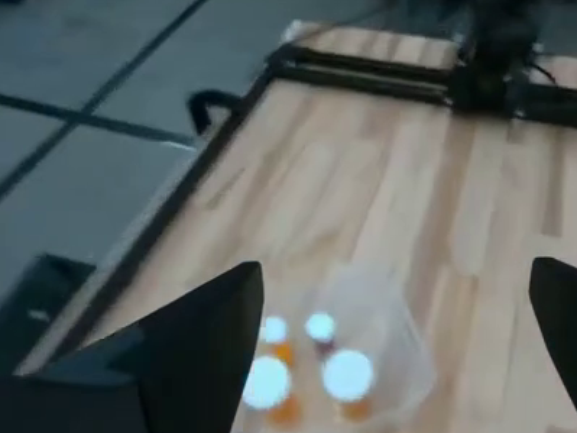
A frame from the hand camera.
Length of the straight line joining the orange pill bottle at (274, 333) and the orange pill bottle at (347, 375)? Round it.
8 cm
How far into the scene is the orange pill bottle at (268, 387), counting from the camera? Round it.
41 cm
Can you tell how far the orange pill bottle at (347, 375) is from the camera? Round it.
42 cm
